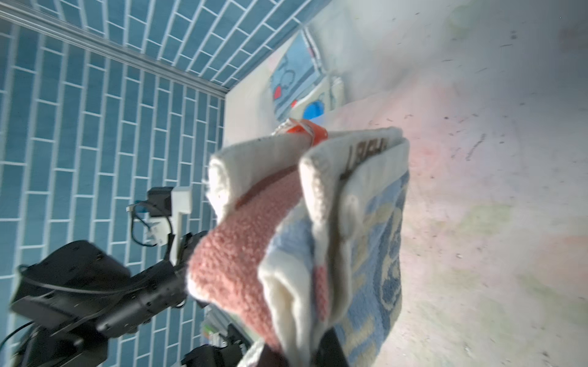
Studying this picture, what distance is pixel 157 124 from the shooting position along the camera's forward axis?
0.684 m

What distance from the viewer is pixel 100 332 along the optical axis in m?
0.248

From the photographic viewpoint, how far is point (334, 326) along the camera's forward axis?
83mm

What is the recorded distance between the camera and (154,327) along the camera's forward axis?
27.03 inches

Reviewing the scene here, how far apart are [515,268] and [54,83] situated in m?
0.968

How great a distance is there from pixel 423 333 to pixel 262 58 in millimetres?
690

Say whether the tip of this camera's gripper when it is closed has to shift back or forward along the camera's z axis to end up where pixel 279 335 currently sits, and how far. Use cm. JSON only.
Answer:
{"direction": "back", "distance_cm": 3.5}

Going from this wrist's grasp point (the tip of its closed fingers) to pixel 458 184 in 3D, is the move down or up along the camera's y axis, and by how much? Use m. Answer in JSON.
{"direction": "up", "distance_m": 0.057}

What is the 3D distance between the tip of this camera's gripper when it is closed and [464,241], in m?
0.225

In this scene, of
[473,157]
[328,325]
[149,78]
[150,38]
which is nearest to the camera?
[328,325]

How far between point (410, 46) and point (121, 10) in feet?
2.053

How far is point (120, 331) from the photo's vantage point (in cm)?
25.6

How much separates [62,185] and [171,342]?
56.4 centimetres

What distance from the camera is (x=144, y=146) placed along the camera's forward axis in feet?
2.167

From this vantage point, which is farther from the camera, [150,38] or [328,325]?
[150,38]

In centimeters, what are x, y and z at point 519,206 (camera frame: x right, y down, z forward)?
(21.3, 1.4, 19.7)

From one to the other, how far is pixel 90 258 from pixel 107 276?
0.084 ft

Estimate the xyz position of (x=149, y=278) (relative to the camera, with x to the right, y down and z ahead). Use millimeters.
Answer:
(-184, 102, 256)

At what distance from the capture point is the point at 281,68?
498mm

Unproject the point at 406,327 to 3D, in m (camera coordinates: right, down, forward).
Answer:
(0.140, 0.164, 0.263)

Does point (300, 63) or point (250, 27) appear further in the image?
point (250, 27)

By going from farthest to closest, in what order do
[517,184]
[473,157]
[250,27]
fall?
[250,27] > [473,157] > [517,184]

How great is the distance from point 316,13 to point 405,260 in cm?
47.7

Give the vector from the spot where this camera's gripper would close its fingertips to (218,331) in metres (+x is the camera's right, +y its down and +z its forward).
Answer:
(-0.256, 0.377, 0.574)

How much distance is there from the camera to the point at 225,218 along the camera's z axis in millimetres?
76

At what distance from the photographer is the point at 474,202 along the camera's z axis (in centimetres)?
22.1

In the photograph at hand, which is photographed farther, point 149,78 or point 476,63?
point 149,78
